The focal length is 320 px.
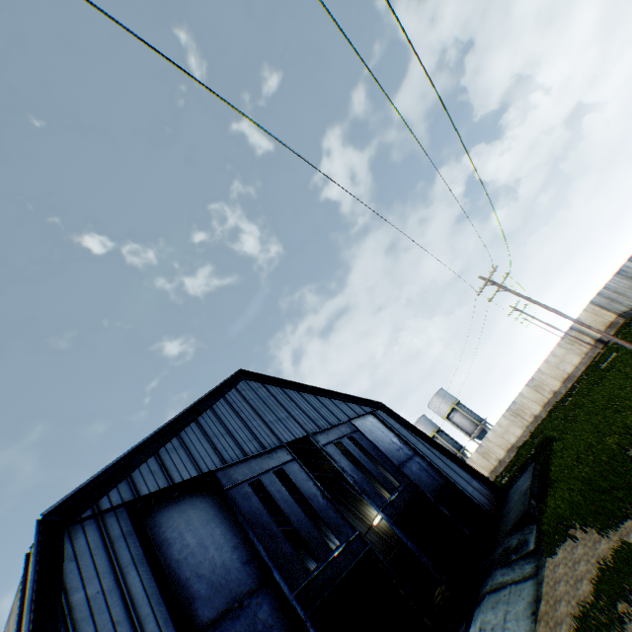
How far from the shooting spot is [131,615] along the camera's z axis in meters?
8.51

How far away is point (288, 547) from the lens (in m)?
12.1

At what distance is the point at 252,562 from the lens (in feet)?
38.2

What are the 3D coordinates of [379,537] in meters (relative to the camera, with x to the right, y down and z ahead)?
(5.69, 19.82, 28.25)

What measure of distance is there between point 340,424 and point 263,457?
7.49m

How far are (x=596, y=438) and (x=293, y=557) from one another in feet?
48.8

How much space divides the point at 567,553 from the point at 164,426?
1652 cm

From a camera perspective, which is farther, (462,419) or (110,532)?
(462,419)

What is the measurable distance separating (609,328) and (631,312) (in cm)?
660

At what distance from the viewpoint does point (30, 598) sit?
7656mm

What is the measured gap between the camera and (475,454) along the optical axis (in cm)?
4241

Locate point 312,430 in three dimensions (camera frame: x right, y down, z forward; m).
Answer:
(-0.22, 7.20, 19.94)

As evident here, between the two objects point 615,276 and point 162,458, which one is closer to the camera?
point 162,458

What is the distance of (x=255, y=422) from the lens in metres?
18.0

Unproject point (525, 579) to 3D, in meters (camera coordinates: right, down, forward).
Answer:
(8.33, 10.44, 12.54)

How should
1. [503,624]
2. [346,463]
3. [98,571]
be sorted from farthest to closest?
1. [346,463]
2. [503,624]
3. [98,571]

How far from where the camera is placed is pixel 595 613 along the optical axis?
25.5 ft

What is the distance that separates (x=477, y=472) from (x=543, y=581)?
1403 centimetres

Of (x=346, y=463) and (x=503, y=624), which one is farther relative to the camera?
(x=346, y=463)

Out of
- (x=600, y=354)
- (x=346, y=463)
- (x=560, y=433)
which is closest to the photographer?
(x=346, y=463)

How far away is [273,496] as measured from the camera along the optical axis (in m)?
13.9

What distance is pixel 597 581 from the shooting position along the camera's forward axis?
8.47m

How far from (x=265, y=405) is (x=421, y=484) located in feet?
36.6
